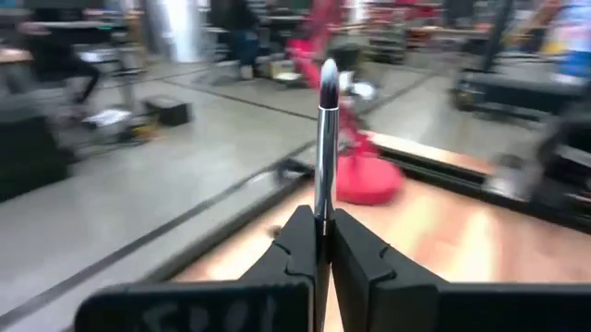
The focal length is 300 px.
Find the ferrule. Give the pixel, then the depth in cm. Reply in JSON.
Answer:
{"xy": [320, 207], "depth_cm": 9.7}

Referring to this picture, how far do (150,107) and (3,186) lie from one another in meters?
1.449

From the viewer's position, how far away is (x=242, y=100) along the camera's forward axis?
3827mm

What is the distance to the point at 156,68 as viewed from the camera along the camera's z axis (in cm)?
500.6

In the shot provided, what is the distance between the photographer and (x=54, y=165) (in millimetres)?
2018

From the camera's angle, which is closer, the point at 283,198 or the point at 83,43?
the point at 283,198

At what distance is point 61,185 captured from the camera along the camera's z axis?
2025 mm

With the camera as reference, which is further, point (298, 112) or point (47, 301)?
point (298, 112)

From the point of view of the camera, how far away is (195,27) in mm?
4949

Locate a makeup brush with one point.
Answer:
(322,138)

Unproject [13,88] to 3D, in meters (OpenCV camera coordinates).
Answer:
(-2.088, -0.585, 2.172)

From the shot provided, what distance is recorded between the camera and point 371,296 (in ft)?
0.198

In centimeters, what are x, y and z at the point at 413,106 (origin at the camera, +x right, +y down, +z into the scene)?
(133.3, -72.2, 345.4)

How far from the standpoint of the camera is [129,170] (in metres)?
2.230

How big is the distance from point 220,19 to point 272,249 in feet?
15.458

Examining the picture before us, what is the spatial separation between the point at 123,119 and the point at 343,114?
2.866 meters

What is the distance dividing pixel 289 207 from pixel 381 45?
15.075 ft

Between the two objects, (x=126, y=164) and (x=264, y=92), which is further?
(x=264, y=92)

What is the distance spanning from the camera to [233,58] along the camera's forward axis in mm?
4336
